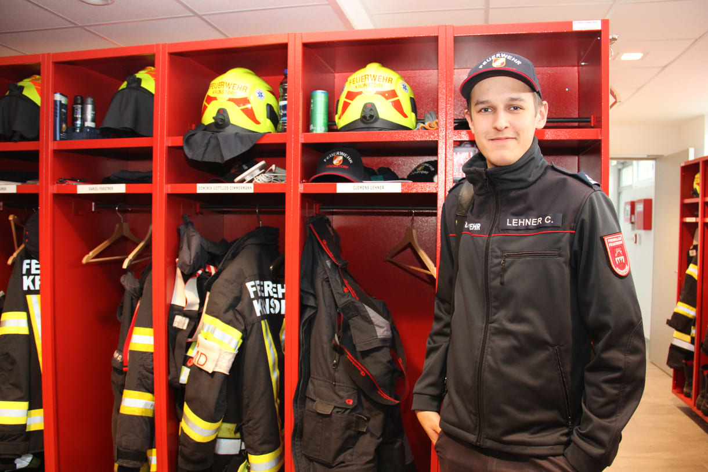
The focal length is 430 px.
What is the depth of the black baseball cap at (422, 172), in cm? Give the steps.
Endpoints: (408, 174), (437, 174)
Real size ≈ 13.0 cm
Size in pixels = 437 - 408 = 29 px
Depth = focal length × real size / size in pixels = 430 × 13.0 / 29 = 192.8 cm
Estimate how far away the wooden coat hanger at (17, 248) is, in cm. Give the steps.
Endpoints: (13, 214), (11, 264)
Real size ≈ 29.2 cm
Size in pixels = √((13 - 11)² + (264 - 214)²) = 50 px
Depth = focal length × real size / size in pixels = 430 × 29.2 / 50 = 251.1 cm
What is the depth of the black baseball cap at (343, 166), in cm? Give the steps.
Endpoints: (310, 179), (369, 178)
Real size ≈ 25.8 cm
Size in pixels = √((369 - 310)² + (179 - 178)²) = 59 px
Depth = focal length × real size / size in pixels = 430 × 25.8 / 59 = 188.0 cm
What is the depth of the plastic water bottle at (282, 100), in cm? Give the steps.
Endpoints: (285, 69), (282, 132)
Real size ≈ 28.8 cm
Size in pixels = √((285 - 282)² + (132 - 69)²) = 63 px
Depth = focal length × real size / size in pixels = 430 × 28.8 / 63 = 196.6 cm
